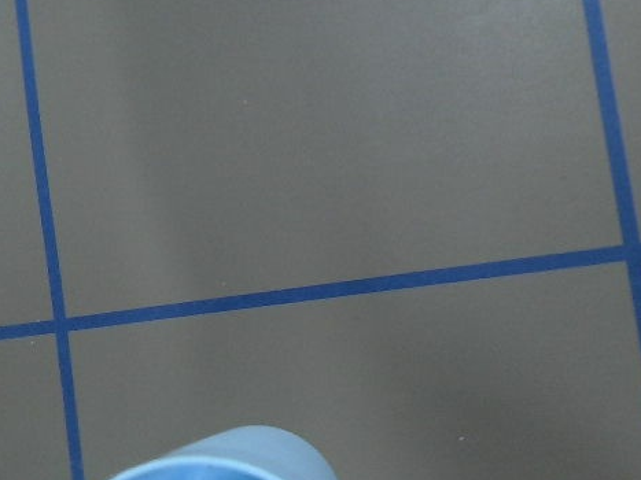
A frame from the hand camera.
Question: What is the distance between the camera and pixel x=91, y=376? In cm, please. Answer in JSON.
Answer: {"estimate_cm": 45.5}

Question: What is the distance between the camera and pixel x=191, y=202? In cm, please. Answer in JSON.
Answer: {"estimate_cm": 44.7}

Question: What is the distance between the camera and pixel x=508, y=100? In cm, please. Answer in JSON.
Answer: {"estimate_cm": 41.1}

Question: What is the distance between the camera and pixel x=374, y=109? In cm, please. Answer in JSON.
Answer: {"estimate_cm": 42.7}

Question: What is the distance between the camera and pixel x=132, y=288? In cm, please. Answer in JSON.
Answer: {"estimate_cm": 45.2}

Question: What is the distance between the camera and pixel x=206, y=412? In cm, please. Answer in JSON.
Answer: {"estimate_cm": 43.8}

